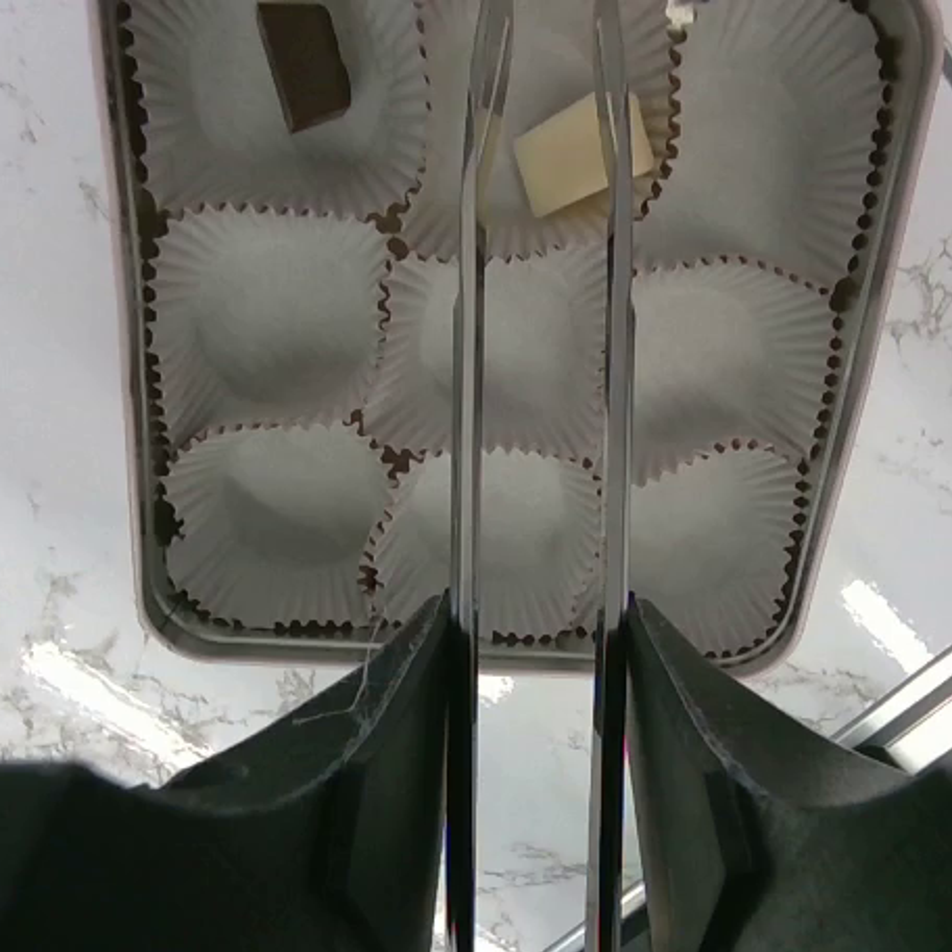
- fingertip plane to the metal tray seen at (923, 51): 12 centimetres
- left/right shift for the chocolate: Left by 6 centimetres
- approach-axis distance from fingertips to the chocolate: 13 centimetres
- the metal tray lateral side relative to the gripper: Right
